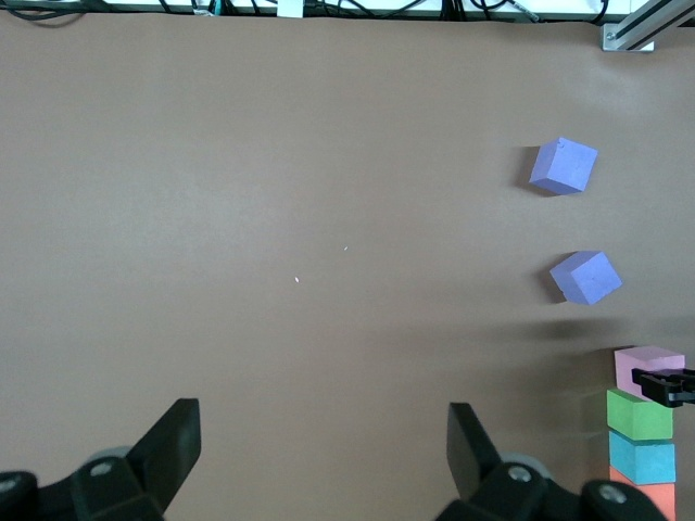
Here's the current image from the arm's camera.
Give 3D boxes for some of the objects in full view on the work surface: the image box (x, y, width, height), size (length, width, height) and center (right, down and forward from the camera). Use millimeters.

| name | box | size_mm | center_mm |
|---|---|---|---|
| purple cube | [530, 137, 68, 58] | [71, 69, 64] | [315, -136, 629] |
| purple cube | [551, 251, 71, 54] | [70, 70, 63] | [353, 24, 635] |

